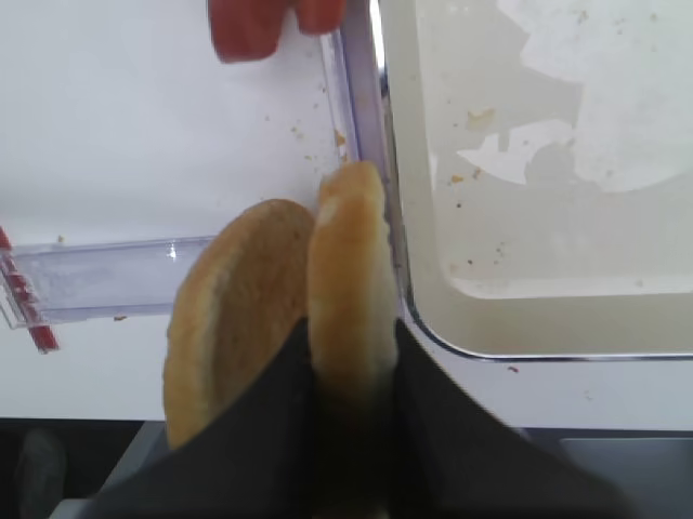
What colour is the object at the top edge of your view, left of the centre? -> Red
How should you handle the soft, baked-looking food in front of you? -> Grip it gently so that it isn't squashed or torn.
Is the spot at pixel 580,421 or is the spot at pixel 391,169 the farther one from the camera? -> spot at pixel 580,421
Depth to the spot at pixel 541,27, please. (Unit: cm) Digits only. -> 16.0
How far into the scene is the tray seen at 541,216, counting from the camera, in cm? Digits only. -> 18.8
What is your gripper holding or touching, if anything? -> A piece of bread or bun
